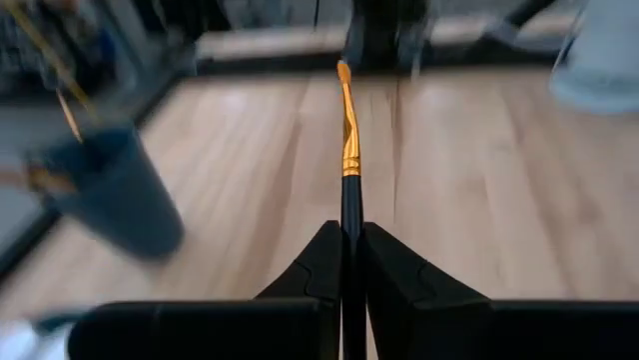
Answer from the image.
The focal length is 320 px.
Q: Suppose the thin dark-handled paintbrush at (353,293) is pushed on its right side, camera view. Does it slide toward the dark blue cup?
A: yes
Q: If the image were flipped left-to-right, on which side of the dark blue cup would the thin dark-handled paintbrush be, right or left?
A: left
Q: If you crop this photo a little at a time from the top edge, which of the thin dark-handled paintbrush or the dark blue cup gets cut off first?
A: the dark blue cup
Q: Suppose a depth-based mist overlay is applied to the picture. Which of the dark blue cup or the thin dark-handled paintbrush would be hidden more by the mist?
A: the dark blue cup
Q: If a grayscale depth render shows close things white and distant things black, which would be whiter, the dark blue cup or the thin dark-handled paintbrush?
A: the thin dark-handled paintbrush
